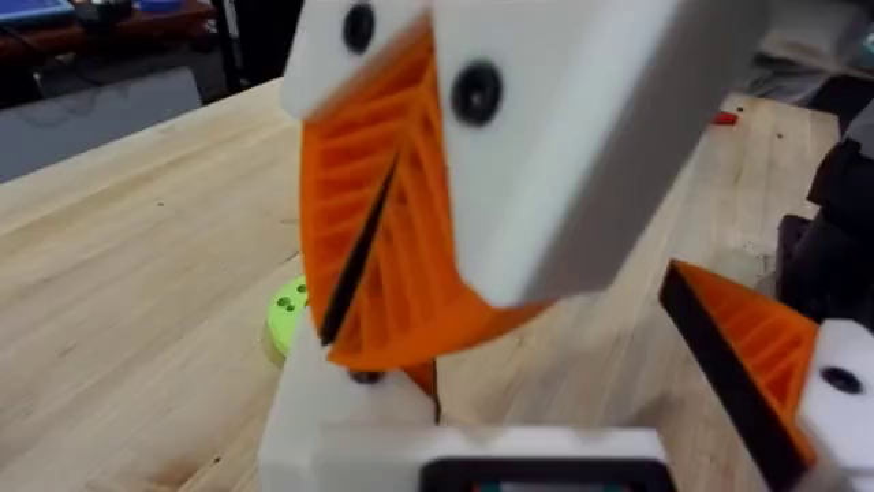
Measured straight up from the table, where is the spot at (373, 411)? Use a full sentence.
Relative to the table, the height of the spot at (373, 411) is 19.0cm.
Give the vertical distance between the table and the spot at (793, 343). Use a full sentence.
Measured up from the table, the spot at (793, 343) is at 17.9cm.
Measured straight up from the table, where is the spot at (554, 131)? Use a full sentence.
The spot at (554, 131) is 26.3cm above the table.
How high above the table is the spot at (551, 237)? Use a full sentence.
Measured up from the table, the spot at (551, 237) is at 24.9cm.
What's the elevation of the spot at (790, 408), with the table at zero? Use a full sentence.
The spot at (790, 408) is 17.6cm above the table.
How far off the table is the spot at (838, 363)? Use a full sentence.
Relative to the table, the height of the spot at (838, 363) is 18.1cm.
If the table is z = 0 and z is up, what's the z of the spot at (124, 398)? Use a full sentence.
Measured up from the table, the spot at (124, 398) is at 0.0cm.
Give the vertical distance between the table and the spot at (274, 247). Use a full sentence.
The spot at (274, 247) is 0.0cm above the table.
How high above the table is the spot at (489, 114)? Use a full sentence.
The spot at (489, 114) is 26.1cm above the table.
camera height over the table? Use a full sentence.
The lens's height over the table is 28.9cm.
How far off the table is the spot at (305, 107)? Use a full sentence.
The spot at (305, 107) is 24.3cm above the table.
